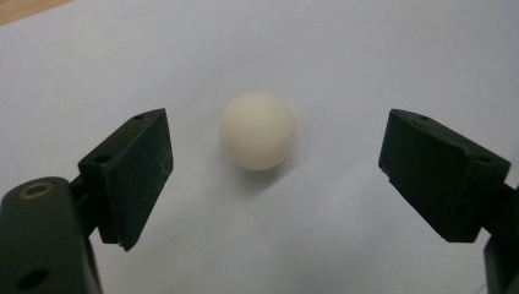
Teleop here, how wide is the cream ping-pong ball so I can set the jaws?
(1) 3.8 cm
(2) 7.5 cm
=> (1) 3.8 cm
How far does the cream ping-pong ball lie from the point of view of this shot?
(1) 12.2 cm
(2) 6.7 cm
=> (1) 12.2 cm
